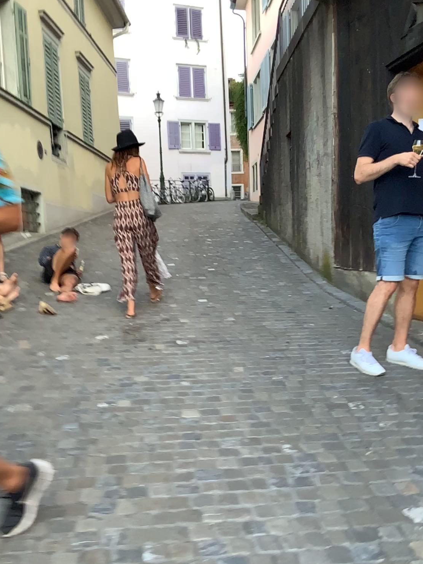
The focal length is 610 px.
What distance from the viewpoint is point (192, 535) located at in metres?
2.14

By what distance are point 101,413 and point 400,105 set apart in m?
2.69

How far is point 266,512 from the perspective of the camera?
2.28 m

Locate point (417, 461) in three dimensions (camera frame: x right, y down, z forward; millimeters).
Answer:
(925, 805, 2699)

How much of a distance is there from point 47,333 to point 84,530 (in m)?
2.55

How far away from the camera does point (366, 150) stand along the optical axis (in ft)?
13.0

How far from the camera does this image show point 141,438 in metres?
2.95

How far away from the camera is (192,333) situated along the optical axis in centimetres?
471

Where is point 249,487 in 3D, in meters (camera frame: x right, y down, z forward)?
(0.16, 0.85, 2.48)

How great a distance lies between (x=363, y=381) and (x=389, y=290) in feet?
2.13

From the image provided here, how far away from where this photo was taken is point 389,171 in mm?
3864

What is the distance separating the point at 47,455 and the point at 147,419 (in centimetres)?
61

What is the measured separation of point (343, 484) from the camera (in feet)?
8.18

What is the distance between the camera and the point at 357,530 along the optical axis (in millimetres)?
2169

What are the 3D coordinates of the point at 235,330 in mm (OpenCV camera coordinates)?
(189, 386, 4789)

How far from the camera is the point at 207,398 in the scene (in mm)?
3468
